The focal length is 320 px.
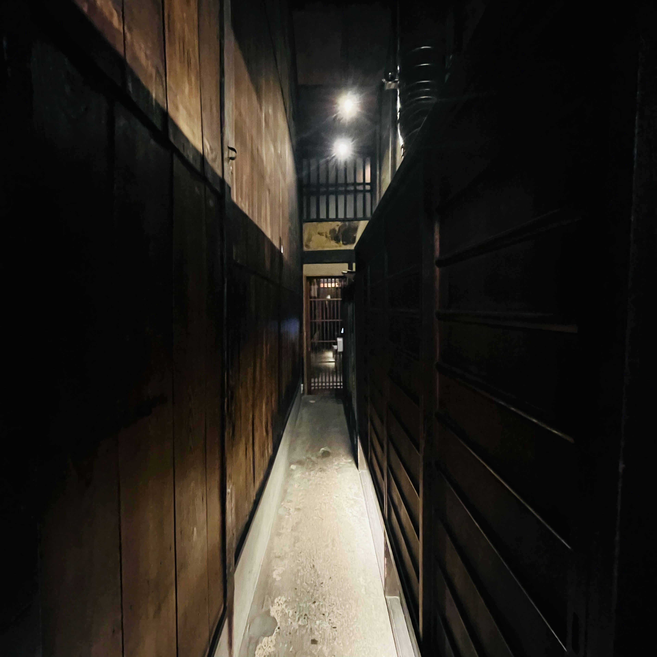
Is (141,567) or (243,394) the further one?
(243,394)

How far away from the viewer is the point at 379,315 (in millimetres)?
3141

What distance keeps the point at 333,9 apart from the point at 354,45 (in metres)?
0.67

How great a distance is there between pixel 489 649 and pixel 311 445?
4617mm

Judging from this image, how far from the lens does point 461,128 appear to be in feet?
4.10

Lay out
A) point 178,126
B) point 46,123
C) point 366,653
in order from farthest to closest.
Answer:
point 366,653 → point 178,126 → point 46,123

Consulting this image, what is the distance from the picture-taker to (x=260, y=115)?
3.24m

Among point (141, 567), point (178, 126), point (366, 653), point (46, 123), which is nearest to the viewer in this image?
point (46, 123)

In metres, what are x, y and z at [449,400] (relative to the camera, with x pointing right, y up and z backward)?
(0.55, -0.33, -1.45)

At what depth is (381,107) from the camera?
20.9 ft

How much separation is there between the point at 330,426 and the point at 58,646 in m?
5.89

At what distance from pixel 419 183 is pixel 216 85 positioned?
1278mm

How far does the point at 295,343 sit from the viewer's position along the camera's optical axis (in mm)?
6688

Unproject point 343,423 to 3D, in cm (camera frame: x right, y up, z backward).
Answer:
(31, -199, -659)

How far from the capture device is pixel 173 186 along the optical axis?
1245mm

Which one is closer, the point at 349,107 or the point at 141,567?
the point at 141,567

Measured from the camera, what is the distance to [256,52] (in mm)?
2975

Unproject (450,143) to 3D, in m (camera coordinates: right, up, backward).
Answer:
(0.53, 0.79, -1.36)

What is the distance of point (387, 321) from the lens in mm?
2721

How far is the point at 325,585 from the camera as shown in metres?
2.69

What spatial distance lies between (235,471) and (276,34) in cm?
500

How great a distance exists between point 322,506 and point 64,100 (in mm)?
4061

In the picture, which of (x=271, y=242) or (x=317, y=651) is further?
(x=271, y=242)
